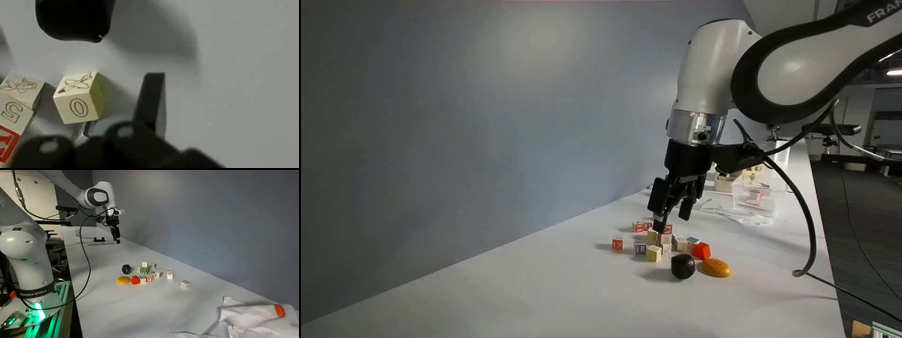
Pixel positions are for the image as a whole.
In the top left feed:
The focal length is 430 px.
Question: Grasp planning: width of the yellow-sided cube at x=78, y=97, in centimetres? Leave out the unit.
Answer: 3.9

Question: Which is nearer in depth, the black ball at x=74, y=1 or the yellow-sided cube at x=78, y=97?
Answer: black ball

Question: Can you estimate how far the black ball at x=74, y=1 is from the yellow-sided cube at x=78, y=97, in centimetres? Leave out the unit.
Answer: 9.3

